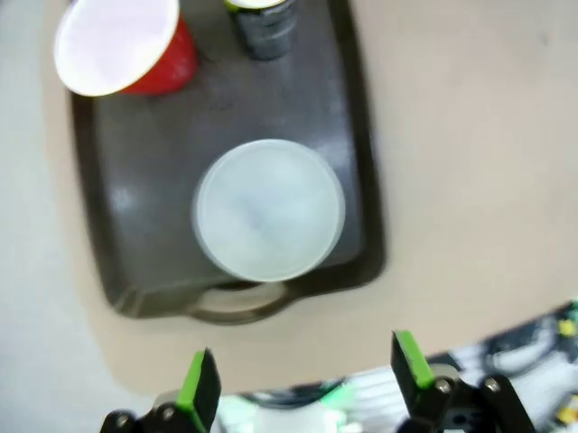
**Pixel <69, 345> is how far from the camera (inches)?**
It's about 13.0 in away.

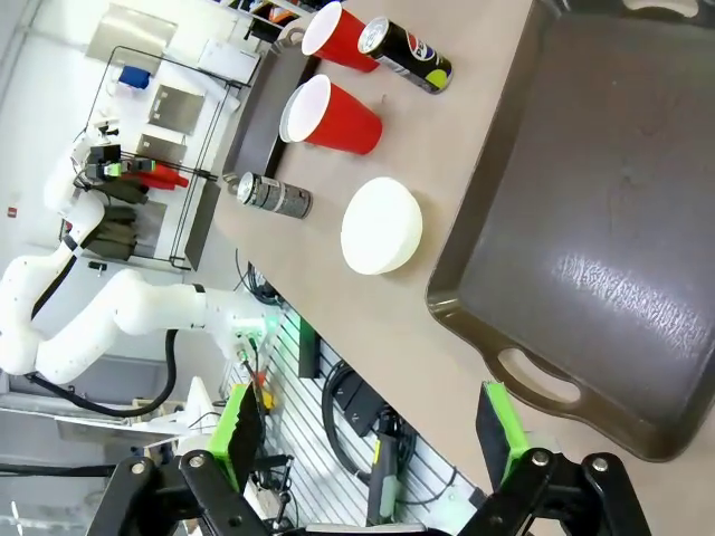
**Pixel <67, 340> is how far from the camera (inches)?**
It's about 29.6 in away.

